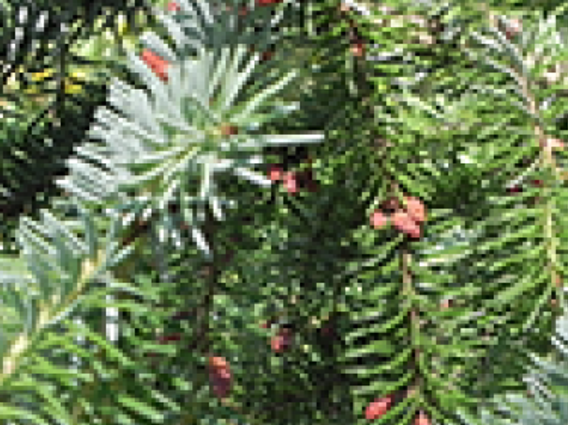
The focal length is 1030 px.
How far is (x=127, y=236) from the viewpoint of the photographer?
43cm

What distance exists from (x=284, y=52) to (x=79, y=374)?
0.18 m

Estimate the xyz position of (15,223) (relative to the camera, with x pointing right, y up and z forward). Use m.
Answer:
(-0.15, -0.01, 0.59)

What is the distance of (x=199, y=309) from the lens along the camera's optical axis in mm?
515

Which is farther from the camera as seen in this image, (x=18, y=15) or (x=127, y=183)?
(x=18, y=15)

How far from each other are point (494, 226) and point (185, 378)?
0.17m

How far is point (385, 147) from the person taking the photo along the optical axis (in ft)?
1.63

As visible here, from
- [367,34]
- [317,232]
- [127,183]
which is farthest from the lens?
[317,232]

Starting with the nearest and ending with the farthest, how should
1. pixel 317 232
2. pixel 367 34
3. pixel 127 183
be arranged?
pixel 127 183
pixel 367 34
pixel 317 232

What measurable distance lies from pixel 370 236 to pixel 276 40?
0.36 feet

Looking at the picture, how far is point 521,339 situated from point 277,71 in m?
0.18

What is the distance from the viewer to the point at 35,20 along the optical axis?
23.0 inches

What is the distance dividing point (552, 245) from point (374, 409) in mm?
115

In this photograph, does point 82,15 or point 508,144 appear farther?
point 82,15

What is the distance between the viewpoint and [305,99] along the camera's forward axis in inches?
20.1

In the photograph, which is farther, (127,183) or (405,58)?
(405,58)

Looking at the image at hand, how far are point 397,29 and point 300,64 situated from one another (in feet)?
0.16

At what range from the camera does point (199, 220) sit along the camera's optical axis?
42cm

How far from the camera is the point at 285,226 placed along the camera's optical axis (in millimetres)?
577

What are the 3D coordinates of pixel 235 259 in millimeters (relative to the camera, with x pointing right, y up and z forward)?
(-24, -24, 524)

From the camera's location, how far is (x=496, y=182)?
536mm

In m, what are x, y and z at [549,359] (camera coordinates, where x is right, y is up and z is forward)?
(0.11, -0.06, 0.43)

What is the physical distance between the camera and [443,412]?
49 cm
